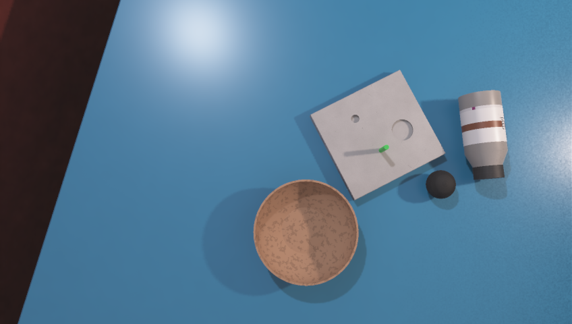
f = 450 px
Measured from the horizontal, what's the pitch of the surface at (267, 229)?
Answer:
about 42 deg
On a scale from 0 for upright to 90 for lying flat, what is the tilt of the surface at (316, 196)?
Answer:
about 50 deg
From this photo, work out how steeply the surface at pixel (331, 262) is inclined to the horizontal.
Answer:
about 47 deg
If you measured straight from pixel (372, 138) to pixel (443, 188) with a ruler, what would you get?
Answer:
about 4 inches
